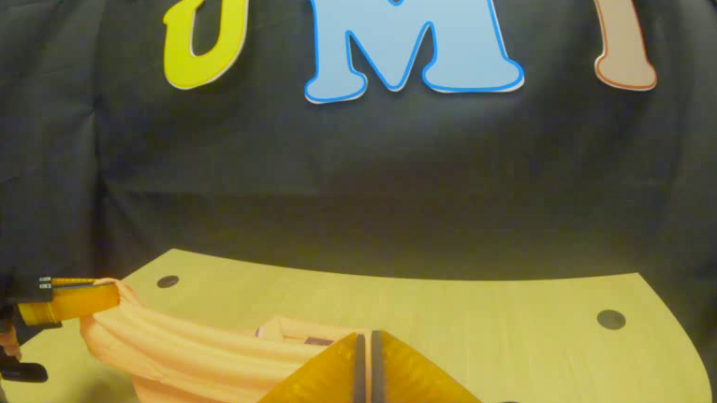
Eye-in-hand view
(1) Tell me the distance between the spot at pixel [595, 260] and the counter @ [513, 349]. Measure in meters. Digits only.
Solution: 0.260
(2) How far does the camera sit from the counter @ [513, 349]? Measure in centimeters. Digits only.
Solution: 30.6
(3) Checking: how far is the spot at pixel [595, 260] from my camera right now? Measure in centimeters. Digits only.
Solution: 40.1
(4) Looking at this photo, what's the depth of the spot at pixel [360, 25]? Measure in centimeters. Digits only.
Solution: 41.4
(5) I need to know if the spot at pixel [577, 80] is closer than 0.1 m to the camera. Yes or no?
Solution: No
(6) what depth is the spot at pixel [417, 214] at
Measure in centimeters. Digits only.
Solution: 47.7
